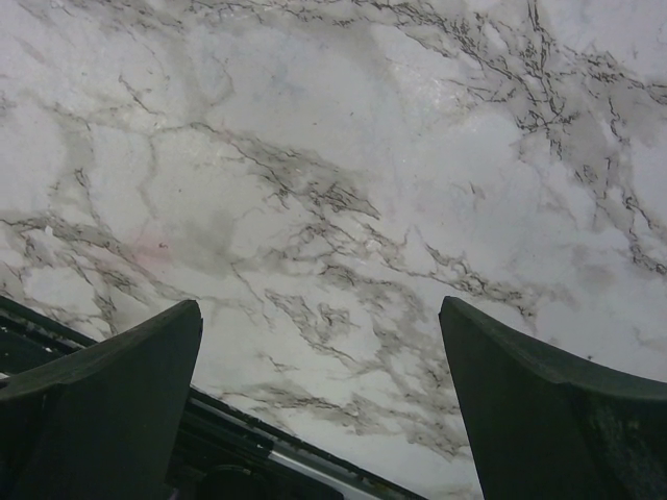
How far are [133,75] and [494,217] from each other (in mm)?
250

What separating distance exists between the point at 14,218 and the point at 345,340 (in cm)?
25.7

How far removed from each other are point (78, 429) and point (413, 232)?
0.775 ft

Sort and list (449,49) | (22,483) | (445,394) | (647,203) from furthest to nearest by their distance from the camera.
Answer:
(445,394)
(647,203)
(449,49)
(22,483)

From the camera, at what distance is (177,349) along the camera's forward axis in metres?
0.125

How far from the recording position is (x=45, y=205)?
0.933ft

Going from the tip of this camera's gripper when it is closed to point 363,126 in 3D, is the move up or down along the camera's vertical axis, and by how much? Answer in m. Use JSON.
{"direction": "up", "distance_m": 0.099}

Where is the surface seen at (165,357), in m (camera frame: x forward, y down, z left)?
(0.116, 0.030, 0.049)

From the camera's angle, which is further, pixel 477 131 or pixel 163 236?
pixel 163 236

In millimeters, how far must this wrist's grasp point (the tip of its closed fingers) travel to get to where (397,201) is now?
146

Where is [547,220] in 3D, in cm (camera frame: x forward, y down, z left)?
(27.8, -2.2, -14.5)

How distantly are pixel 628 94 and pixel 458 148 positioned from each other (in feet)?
0.348

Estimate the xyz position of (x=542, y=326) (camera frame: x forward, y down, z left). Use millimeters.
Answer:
(311, 57, -158)

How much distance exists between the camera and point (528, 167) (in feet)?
0.870

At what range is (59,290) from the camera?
0.310 metres

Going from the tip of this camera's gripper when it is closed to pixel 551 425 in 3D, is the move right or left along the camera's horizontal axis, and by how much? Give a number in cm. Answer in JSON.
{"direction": "right", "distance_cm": 4.5}

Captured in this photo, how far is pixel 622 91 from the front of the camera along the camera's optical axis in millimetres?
246

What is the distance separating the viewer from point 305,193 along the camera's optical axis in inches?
10.86

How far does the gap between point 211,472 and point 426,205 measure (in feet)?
0.958

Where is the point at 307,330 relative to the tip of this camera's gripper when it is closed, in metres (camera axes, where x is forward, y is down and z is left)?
(0.168, 0.041, 0.016)

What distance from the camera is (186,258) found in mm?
297

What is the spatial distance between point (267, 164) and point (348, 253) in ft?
0.273

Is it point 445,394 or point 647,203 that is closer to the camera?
point 647,203

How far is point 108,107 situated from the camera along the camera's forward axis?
0.258 metres

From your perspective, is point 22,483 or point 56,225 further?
point 56,225

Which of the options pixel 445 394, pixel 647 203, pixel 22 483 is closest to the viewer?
pixel 22 483

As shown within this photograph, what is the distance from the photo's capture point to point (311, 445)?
0.363 metres
